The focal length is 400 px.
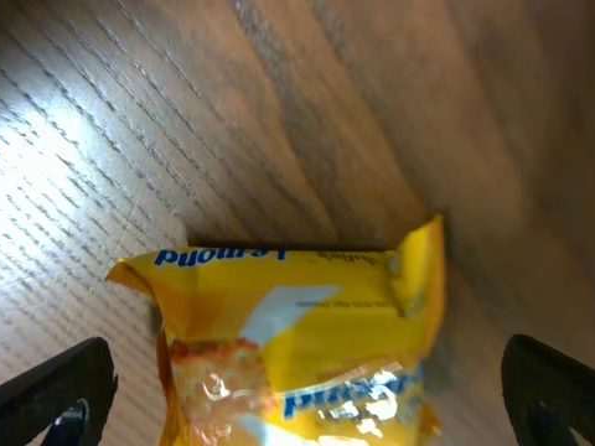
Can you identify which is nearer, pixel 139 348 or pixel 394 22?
pixel 394 22

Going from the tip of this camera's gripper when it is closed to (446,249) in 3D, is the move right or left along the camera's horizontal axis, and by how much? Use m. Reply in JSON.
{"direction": "right", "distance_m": 0.038}

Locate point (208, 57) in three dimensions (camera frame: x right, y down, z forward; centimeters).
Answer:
(-1.9, -3.6, 8.7)

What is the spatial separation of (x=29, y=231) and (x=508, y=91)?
0.119m

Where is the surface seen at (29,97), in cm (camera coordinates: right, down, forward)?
(-5.9, -2.8, 8.8)

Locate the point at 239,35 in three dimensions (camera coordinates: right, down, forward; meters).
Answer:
(-0.012, -0.040, 0.086)

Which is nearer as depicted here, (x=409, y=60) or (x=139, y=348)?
(x=409, y=60)

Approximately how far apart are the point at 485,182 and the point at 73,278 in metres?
0.106

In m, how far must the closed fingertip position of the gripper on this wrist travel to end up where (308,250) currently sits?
0.028

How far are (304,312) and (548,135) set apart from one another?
72 millimetres

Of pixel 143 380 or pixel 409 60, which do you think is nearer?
pixel 409 60

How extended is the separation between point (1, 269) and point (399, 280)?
0.098 m

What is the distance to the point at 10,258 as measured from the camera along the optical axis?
0.101 m

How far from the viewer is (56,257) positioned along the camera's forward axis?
101 millimetres

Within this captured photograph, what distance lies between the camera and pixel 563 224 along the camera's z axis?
0.337 feet

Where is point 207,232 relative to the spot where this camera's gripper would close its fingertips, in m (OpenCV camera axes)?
(-0.023, -0.032, 0.005)

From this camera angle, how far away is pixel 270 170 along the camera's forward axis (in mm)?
95

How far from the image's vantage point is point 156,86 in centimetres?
8.8

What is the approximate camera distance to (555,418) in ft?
0.234

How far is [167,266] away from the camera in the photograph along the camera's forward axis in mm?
87

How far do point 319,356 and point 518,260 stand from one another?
0.062 metres

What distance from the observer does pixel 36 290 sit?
4.09 inches

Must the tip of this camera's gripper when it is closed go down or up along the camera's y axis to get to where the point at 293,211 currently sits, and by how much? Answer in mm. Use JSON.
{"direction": "up", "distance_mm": 37}

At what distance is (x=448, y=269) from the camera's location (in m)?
0.106
